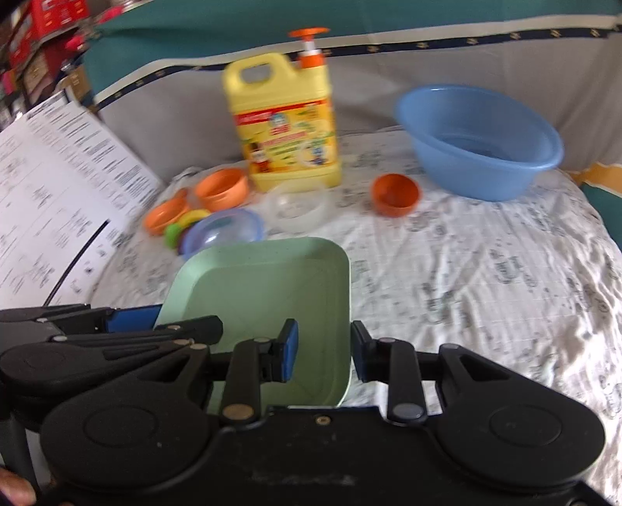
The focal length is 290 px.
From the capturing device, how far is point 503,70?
374mm

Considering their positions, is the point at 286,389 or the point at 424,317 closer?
the point at 286,389

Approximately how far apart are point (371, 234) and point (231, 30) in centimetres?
50.1

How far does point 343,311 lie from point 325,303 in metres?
0.015

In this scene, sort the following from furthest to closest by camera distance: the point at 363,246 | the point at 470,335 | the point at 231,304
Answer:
the point at 363,246, the point at 470,335, the point at 231,304

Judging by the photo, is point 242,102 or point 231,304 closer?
point 231,304

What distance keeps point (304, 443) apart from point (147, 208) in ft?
2.331

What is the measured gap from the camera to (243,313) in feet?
0.593

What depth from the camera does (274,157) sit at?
42.3cm

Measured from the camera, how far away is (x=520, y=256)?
29.4 centimetres

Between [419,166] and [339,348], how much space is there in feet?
1.276

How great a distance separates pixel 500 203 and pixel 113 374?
0.454m

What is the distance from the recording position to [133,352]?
92mm

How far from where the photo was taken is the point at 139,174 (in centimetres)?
61.6

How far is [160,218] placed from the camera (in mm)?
481

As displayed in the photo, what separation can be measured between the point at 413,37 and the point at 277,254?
18.09 inches

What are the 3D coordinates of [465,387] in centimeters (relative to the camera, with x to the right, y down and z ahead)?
(3.6, 3.3, 6.1)

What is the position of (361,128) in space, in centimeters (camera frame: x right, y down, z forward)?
(7.7, -24.7, 51.6)

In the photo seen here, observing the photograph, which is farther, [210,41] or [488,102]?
[210,41]

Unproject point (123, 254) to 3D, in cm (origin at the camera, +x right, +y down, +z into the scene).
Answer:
(-36.4, -0.4, 44.1)

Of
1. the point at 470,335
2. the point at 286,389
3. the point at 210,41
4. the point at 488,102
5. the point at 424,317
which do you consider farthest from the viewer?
the point at 210,41

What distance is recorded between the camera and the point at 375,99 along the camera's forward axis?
0.488 m

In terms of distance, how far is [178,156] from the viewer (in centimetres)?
61.9
